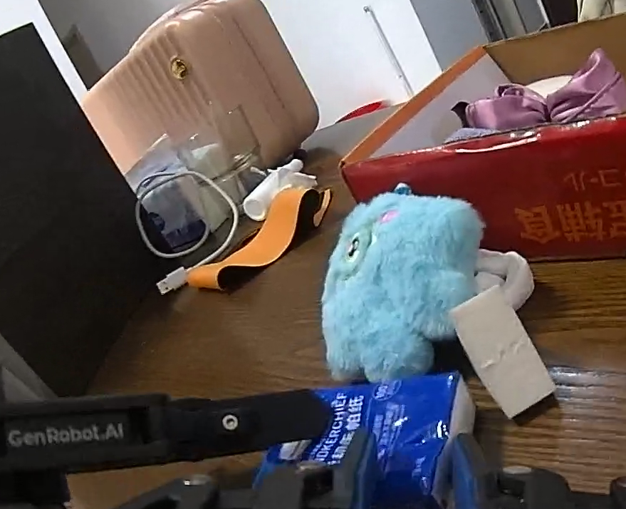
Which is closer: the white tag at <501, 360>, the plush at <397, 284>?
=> I'd say the white tag.
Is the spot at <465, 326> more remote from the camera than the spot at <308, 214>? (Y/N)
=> N
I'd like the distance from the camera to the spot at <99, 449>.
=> Roughly 13.0 cm from the viewpoint.
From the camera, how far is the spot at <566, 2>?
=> That's 382.3 cm.
